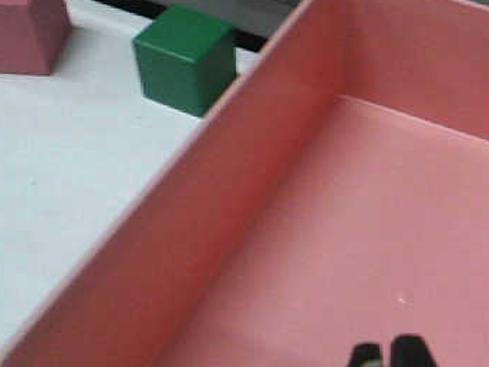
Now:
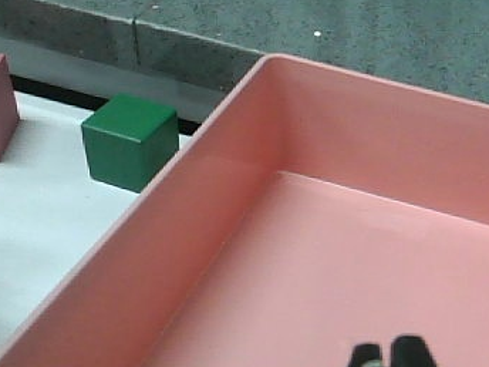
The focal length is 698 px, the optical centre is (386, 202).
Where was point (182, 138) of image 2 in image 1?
[240, 55]
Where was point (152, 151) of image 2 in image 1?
[208, 71]
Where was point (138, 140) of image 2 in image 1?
[192, 60]
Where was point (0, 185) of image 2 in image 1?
[52, 99]
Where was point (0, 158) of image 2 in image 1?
[49, 70]
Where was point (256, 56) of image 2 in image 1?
out of view
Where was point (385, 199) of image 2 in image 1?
[458, 134]
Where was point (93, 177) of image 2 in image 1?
[145, 95]
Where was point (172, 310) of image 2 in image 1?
[223, 251]
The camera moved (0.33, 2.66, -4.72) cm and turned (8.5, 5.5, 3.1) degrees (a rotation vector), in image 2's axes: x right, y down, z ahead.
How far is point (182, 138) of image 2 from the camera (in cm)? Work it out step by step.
In image 1: (240, 55)
Lens distortion: small
Without the rotation = (240, 55) rotated by (-8.5, -5.5, -3.1) degrees = (167, 168)
Disparity in y = 168 - 138 = 30 px
Pixels from centre = 168 - 202 = -34 px
Depth = (focal length * move down - pixels from centre * move ahead) / disparity = (698 * 2.66 - (-34) * (-4.72)) / 30 = (1856.68 - 160.48) / 30 = 1696.2 / 30 = 56.5 cm
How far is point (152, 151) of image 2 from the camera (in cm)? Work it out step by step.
In image 1: (208, 71)
Lens distortion: small
Without the rotation = (208, 71) rotated by (-8.5, -5.5, -3.1) degrees = (134, 185)
Disparity in y = 185 - 151 = 34 px
Pixels from centre = 185 - 202 = -17 px
Depth = (focal length * move down - pixels from centre * move ahead) / disparity = (698 * 2.66 - (-17) * (-4.72)) / 34 = (1856.68 - 80.24) / 34 = 1776.44 / 34 = 52.2 cm
